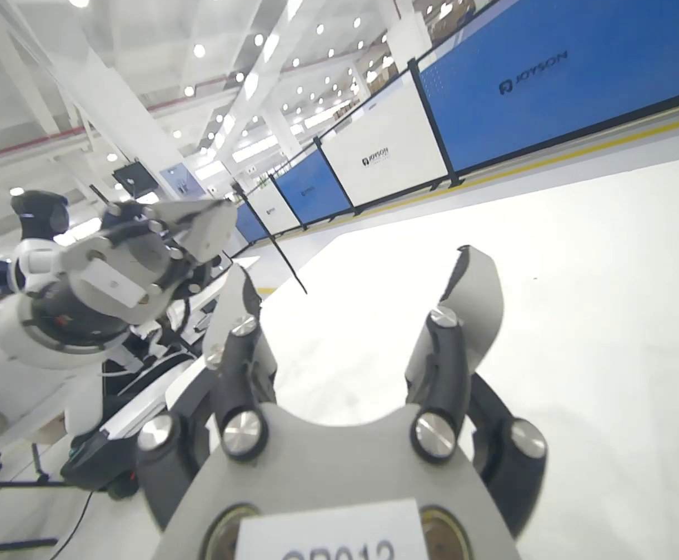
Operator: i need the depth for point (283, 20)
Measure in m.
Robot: 4.169 m.
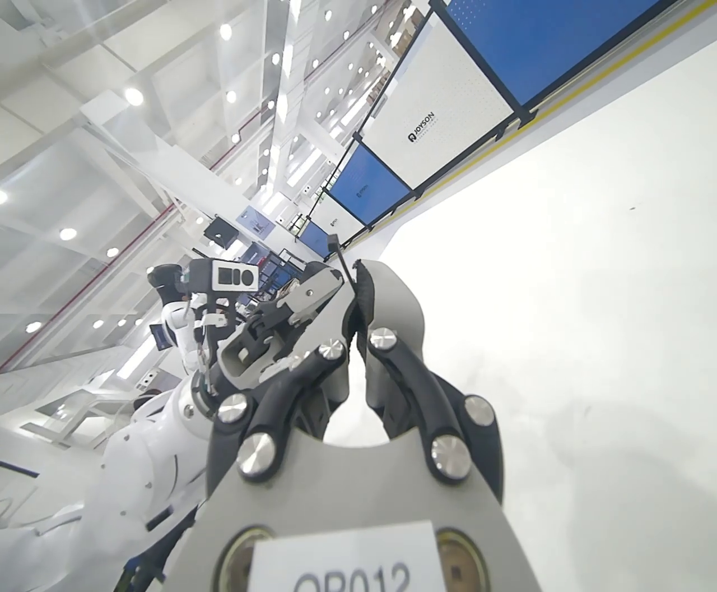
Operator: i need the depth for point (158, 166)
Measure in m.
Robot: 3.727 m.
